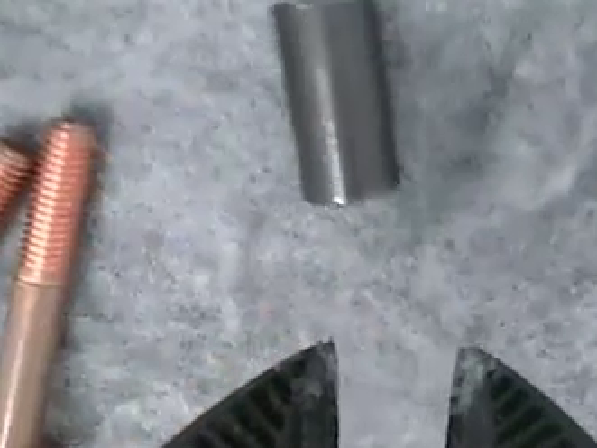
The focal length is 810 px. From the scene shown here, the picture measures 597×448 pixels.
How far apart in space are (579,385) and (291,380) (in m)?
0.07

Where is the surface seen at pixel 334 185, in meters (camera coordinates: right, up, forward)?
(0.006, 0.007, 0.143)

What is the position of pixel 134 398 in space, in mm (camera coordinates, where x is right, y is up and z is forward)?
(-32, -34, 165)

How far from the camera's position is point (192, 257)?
158 millimetres

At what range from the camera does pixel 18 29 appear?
0.15m

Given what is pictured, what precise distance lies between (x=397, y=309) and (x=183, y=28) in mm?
65

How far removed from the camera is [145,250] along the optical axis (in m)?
0.16

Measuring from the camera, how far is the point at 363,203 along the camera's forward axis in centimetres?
15.2

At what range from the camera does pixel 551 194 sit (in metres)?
0.15

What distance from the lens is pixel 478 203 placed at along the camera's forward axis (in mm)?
149

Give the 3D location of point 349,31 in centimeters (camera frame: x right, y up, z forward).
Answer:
(0.8, 3.2, 13.6)

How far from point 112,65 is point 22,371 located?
0.06 m

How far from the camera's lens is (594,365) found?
0.503 ft

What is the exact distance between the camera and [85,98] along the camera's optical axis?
15.4cm

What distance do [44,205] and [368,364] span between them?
0.216 feet

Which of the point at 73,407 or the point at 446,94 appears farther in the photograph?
the point at 73,407

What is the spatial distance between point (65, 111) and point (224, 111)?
0.093ft

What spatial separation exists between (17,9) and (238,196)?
0.05 metres

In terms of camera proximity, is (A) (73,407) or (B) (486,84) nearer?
(B) (486,84)

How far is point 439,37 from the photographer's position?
0.14 meters
